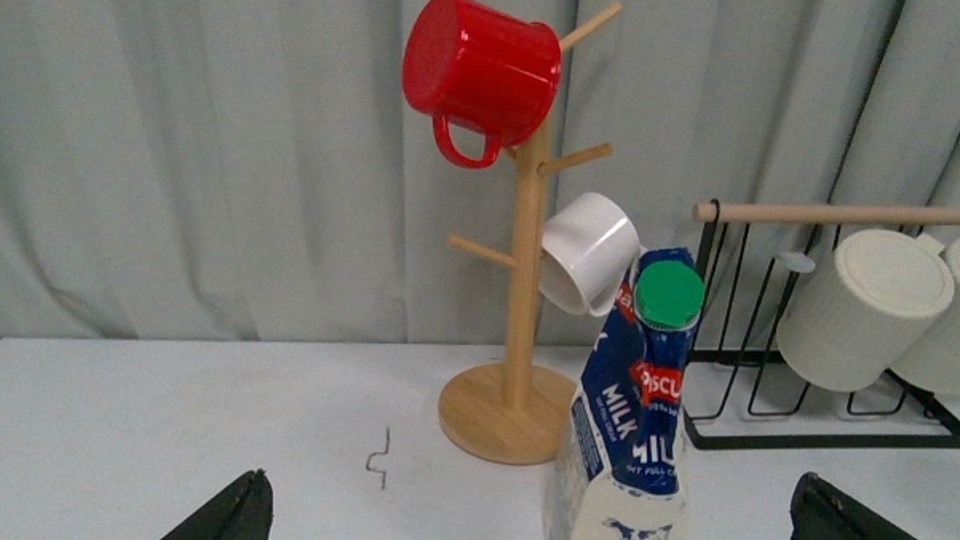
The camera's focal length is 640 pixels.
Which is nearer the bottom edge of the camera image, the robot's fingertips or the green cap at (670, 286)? The robot's fingertips are closer to the bottom edge than the green cap at (670, 286).
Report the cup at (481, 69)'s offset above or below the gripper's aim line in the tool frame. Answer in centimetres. Shift 2.6 cm up.
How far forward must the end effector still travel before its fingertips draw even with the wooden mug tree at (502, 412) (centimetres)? 34.0 cm ahead.
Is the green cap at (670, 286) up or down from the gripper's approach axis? You'd move down.
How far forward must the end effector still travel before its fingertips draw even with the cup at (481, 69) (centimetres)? 29.4 cm ahead.
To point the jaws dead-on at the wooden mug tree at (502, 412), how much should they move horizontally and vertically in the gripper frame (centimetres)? You'd move 2.4 cm right and 23.6 cm down.
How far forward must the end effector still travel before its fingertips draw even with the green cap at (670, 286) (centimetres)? 18.7 cm ahead.
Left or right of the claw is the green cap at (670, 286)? Right for the green cap at (670, 286).
